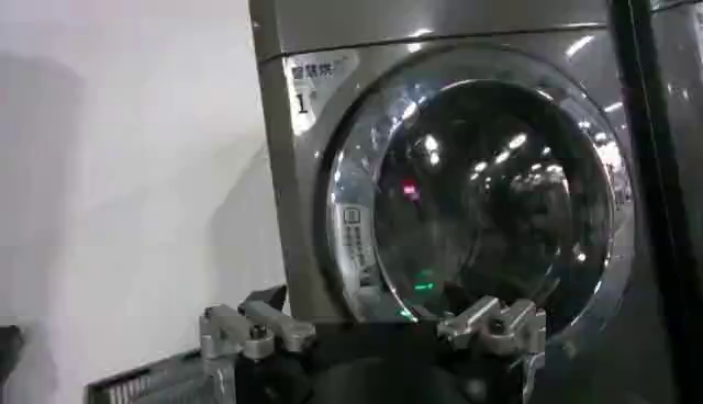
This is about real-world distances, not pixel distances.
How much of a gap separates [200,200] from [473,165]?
1.006 m

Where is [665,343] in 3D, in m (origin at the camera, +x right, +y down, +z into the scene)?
(0.596, 0.260, 0.687)

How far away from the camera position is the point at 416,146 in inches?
23.59

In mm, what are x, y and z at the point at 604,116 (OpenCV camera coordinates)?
(461, -164, 658)

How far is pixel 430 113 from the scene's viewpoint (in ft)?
1.967

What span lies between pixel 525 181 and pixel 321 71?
1.335ft

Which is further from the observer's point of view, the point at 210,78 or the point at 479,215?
the point at 210,78

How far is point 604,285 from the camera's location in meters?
0.618

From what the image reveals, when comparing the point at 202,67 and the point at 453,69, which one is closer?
the point at 453,69

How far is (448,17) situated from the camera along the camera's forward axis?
0.612 metres

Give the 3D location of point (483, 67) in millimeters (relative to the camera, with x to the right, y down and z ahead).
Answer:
(222, -236, 611)

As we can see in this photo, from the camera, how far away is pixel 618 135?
2.269 ft

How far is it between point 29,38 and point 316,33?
4.048 ft

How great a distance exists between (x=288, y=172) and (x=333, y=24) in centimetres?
25.5

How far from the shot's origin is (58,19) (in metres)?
1.234

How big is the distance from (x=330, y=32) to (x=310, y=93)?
0.356ft

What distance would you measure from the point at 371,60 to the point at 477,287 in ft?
1.396

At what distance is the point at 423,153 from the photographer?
24.45 inches

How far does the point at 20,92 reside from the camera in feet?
3.946

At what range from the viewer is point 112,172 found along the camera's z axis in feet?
4.093
